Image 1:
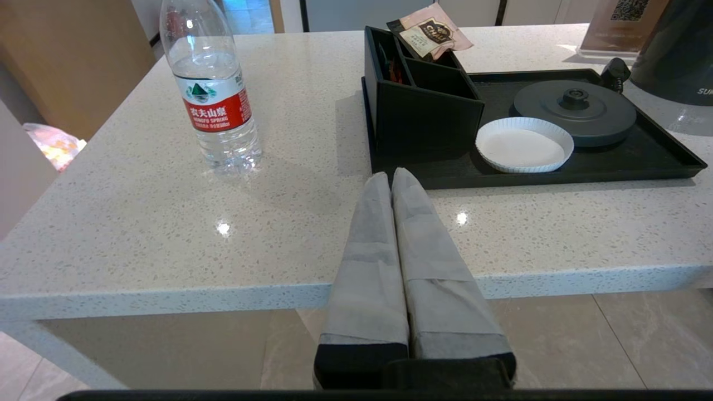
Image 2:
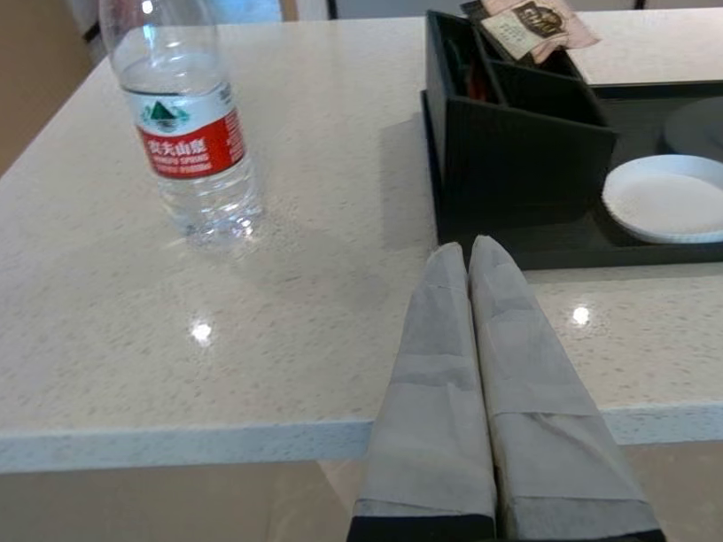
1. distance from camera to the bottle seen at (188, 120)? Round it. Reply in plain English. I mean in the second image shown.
Roughly 32 cm.
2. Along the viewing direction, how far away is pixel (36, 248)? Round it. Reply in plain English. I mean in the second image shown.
Depth: 44 cm.
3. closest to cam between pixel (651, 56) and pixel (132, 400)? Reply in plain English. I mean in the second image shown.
Pixel (132, 400) is nearer the lens.
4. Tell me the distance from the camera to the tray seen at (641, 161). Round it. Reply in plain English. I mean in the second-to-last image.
41 cm.
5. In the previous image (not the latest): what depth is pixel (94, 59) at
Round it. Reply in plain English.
Looks like 182 cm.
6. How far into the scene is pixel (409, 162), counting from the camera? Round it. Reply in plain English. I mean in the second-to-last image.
The camera is 40 cm from pixel (409, 162).
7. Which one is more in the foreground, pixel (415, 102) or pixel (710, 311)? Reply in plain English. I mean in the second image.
The closer one is pixel (710, 311).
